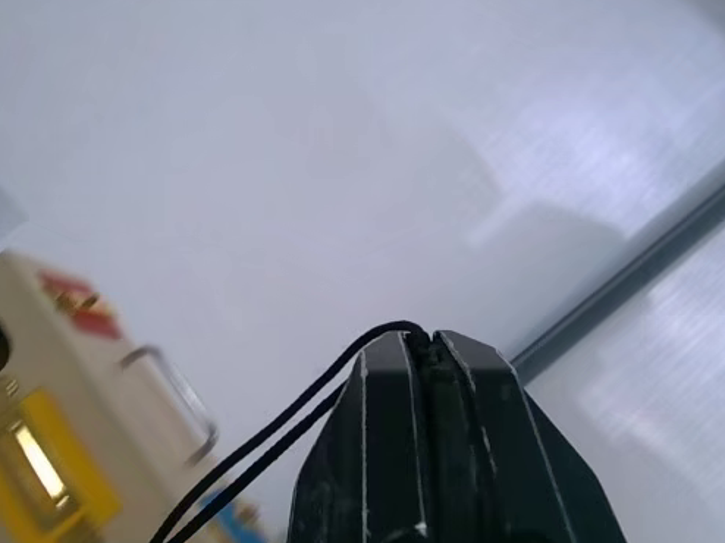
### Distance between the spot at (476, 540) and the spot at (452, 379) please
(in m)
0.021 m

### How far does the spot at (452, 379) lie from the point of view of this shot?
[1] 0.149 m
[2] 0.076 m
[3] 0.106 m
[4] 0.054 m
2

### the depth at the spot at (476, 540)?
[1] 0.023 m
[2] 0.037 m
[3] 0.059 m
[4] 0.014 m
3

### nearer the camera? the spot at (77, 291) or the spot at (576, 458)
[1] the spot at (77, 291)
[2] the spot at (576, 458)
2

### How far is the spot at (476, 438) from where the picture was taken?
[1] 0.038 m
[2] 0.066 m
2

